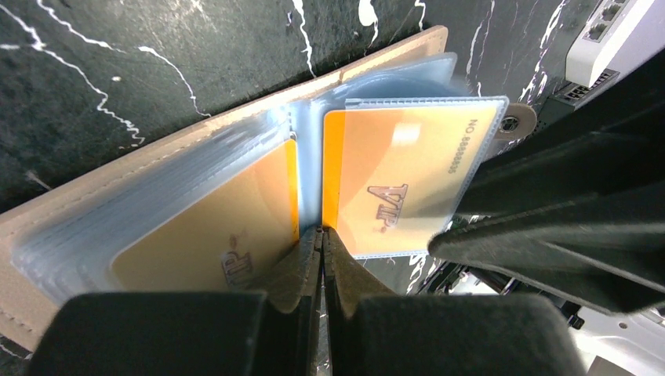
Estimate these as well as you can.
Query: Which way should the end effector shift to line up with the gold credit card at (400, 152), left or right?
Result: Right.
